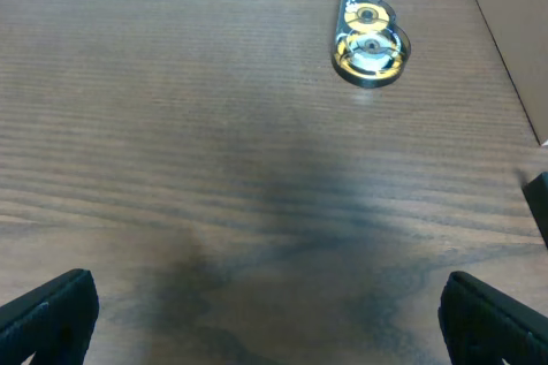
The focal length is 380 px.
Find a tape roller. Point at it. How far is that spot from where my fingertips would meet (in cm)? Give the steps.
Where the fingertips would meet: at (262, 290), depth ≈ 9.5 cm
Tape roller: at (371, 50), depth ≈ 22.8 cm
Ahead = object depth − fingertip depth = 22.8 − 9.5 = 13.3 cm
Right of the fingertips ≈ 6.5 cm
Down from the fingertips ≈ -10.0 cm
Total distance = √(ahead² + right² + down²) = √(13.3² + 6.5² + (-10.0)²) = 17.9 cm
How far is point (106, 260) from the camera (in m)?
0.181
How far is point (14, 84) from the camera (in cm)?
23.7
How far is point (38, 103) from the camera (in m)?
0.229
